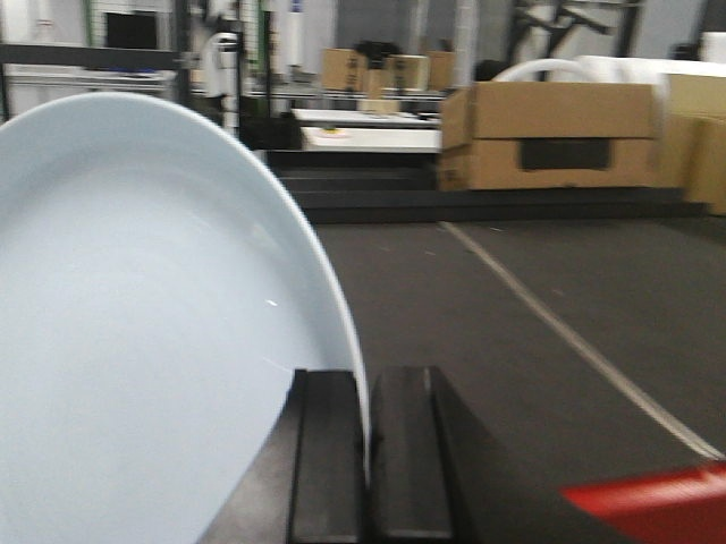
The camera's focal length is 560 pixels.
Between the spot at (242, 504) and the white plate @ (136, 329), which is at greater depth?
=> the white plate @ (136, 329)
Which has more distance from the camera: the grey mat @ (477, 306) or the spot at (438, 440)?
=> the grey mat @ (477, 306)
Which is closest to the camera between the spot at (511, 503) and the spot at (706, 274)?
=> the spot at (511, 503)
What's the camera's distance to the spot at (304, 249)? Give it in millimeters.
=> 143mm
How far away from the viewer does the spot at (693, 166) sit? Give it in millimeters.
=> 1554mm
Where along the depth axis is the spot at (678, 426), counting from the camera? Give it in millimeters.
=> 694mm
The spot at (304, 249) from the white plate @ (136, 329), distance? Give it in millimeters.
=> 67mm
